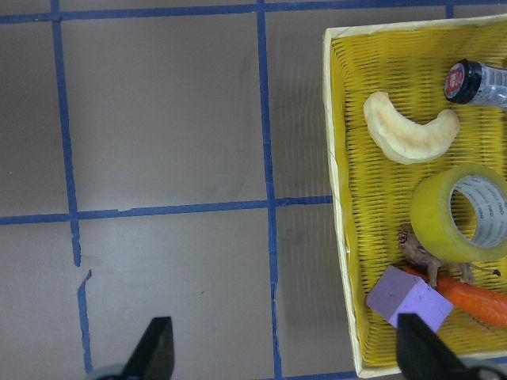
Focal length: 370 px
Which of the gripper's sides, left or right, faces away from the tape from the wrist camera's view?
Left.

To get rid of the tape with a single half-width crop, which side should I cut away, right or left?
Right.

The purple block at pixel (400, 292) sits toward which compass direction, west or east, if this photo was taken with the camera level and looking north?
East.

